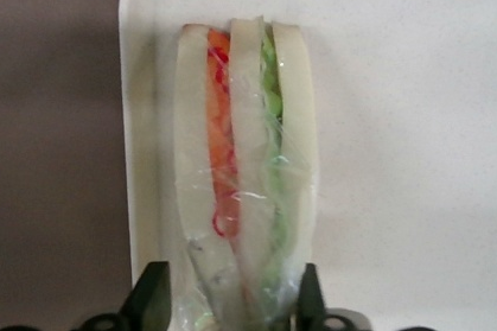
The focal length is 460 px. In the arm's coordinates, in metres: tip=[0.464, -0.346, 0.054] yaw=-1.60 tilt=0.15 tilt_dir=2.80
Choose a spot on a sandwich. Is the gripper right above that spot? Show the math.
Sandwich: at (247, 203)
Going straight down, the gripper lands at: (233, 285)
Offset right in the image ≈ 0.007 m
Offset up in the image ≈ 0.038 m
Image right, in the arm's axes = (cos(yaw), sin(yaw)) = (cos(-1.60), sin(-1.60)) = (-0.029, -1.000)
Image up, in the arm's axes = (-sin(yaw), cos(yaw)) = (1.000, -0.029)
Move = offset right · image right + offset up · image up = 0.007 · (-0.029, -1.000) + 0.038 · (1.000, -0.029) = (0.038, -0.008) m
New position = tip + move = (0.464, -0.346) + (0.038, -0.008) = (0.502, -0.354) m
Distance to move = √(0.038² + (-0.008)²) = 0.039 m
Lined up (within 0.02 m)? 0.039 ≥ 0.02, so no
